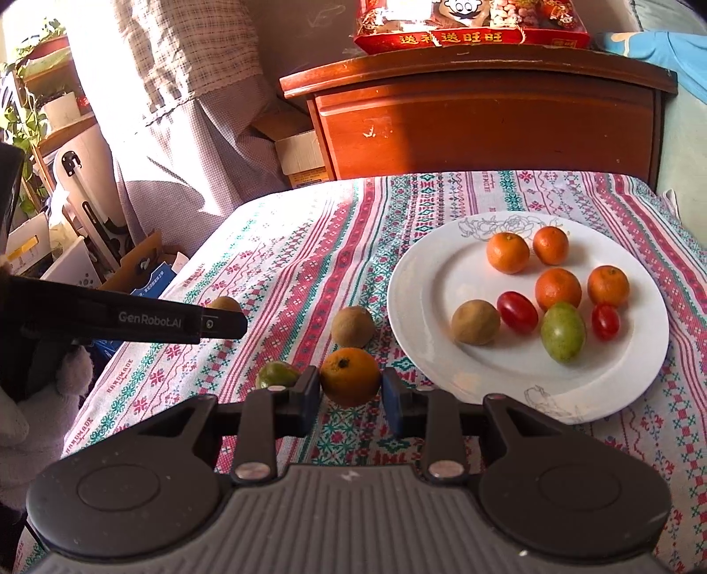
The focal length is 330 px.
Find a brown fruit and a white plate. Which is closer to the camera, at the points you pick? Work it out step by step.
Brown fruit: at (352, 326), depth ≈ 20.3 cm
White plate: at (445, 270), depth ≈ 24.2 cm
Comparison: 20.3 < 24.2
Closer: brown fruit
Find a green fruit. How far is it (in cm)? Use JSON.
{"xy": [563, 331], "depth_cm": 14.9}
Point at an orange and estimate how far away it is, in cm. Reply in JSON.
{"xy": [507, 250], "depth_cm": 21.5}
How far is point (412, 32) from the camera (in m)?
0.401
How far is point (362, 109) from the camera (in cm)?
35.3
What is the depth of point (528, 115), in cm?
29.0
